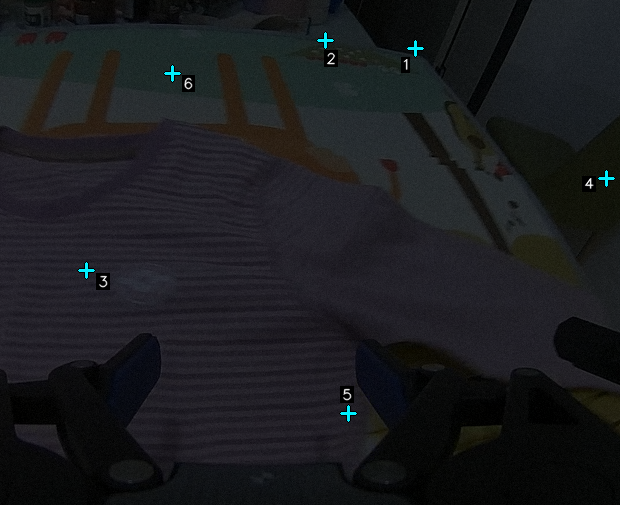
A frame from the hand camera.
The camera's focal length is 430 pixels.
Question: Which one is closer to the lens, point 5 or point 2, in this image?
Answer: point 5

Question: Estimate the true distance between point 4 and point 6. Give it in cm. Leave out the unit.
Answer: 116.8

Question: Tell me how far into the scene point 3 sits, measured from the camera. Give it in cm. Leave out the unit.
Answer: 26.5

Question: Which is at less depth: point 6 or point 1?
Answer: point 6

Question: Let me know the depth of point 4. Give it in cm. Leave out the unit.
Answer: 102.1

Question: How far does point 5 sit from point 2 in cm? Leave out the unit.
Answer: 58.2

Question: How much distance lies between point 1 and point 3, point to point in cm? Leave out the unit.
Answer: 236.9

